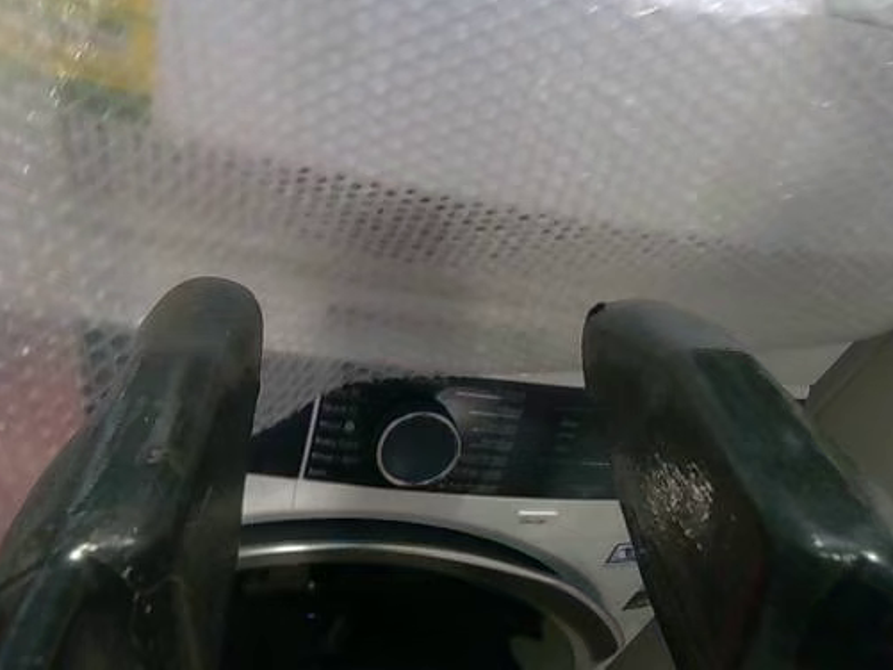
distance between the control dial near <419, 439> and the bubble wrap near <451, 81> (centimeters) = 22.6
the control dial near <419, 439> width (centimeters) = 4.8
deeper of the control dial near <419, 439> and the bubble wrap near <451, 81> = control dial
